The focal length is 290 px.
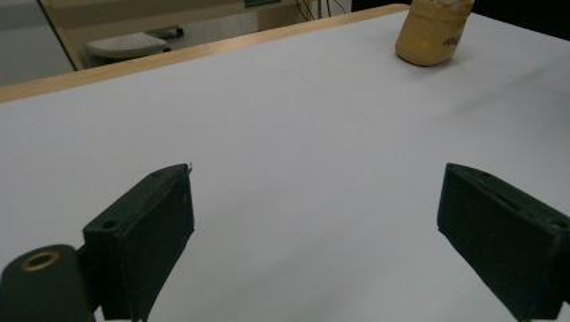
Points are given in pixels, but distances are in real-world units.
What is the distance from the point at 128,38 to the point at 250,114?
5.920 ft

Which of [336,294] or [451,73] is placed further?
[451,73]

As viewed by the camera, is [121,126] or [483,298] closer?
[483,298]

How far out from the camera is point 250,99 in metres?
0.33

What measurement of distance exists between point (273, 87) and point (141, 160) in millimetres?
172

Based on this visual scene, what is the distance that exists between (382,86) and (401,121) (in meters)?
0.07

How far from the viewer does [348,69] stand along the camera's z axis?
0.39 metres

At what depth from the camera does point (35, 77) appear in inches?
45.13

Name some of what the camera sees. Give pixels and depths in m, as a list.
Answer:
- cup (430, 36): 0.370 m

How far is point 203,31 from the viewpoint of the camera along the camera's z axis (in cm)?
210.9

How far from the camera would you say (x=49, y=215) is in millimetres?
216

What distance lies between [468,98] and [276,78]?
0.23 meters

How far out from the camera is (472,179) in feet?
0.27

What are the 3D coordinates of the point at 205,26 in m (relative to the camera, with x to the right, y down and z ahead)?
(-0.604, -1.017, 2.182)

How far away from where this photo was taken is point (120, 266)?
62 mm

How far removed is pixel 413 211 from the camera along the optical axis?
0.22 m

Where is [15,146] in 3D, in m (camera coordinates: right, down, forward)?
(-0.254, -0.014, 0.273)

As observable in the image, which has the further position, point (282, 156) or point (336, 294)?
point (282, 156)
